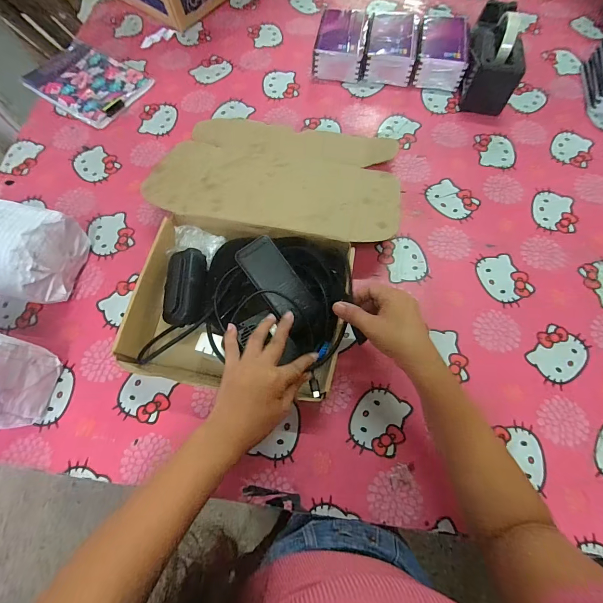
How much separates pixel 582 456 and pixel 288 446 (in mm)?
381

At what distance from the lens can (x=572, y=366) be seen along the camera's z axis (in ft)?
1.481

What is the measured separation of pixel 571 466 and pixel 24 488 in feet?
5.259

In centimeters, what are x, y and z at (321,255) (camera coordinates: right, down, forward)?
(2.8, -6.5, 45.6)

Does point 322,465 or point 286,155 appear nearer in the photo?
point 322,465

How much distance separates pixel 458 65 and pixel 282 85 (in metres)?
0.336

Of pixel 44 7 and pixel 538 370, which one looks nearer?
pixel 538 370

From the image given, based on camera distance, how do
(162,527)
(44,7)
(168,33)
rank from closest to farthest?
(162,527) < (168,33) < (44,7)

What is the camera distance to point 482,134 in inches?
23.43

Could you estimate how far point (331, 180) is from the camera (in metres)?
0.547

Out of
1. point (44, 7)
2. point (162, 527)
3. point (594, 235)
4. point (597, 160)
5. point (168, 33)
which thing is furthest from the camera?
point (44, 7)

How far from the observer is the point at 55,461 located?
43.7cm

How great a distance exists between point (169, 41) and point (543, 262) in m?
0.849

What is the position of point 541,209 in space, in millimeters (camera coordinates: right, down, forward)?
(407, -157, 542)

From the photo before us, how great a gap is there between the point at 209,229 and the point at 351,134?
0.329 meters

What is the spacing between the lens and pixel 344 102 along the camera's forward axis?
633 millimetres

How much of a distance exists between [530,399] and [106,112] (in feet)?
2.820

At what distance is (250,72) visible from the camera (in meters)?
0.670

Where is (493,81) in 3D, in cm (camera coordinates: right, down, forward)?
(33.6, -38.3, 55.6)

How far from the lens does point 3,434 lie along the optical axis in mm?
450

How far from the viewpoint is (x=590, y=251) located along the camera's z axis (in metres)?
0.514

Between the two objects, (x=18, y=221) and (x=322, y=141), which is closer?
(x=18, y=221)

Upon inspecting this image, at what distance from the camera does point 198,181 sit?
20.91 inches
